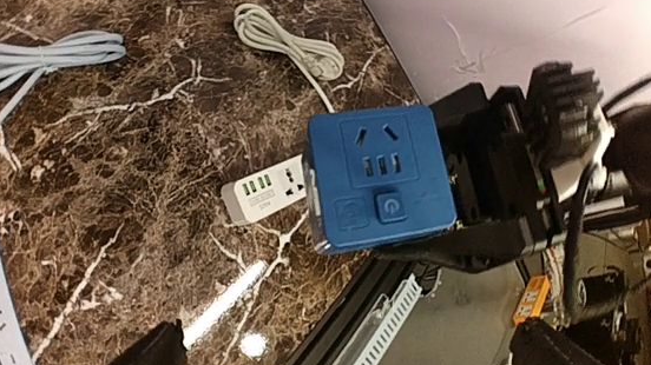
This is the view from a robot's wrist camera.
**Question:** If the arm carries something sideways from the dark blue socket cube at x=376, y=183 to the white power strip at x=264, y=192, which direction does it move across the picture, left or right?
**Answer:** left

**Question:** If sunlight bounced off a mirror at the white power strip and landed on the dark blue socket cube at x=376, y=183, which way in the frame would the reflected light travel, left or right?
**Answer:** right

